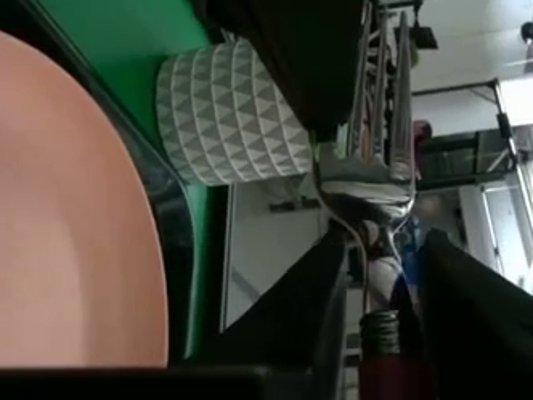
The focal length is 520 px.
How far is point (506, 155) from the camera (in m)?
4.59
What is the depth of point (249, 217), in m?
3.17
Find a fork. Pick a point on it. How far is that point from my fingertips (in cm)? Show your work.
Where the fingertips would meet: at (396, 262), depth ≈ 10.9 cm
Fork: at (366, 172), depth ≈ 11.7 cm
Forward = object depth - fingertip depth = 11.7 - 10.9 = 0.8 cm
Right of the fingertips ≈ -0.6 cm
Down from the fingertips ≈ -1.9 cm
Straight-line distance = sqrt(forward^2 + right^2 + down^2) = sqrt(0.8^2 + (-0.6)^2 + (-1.9)^2) = 2.1 cm
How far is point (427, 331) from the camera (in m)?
0.10
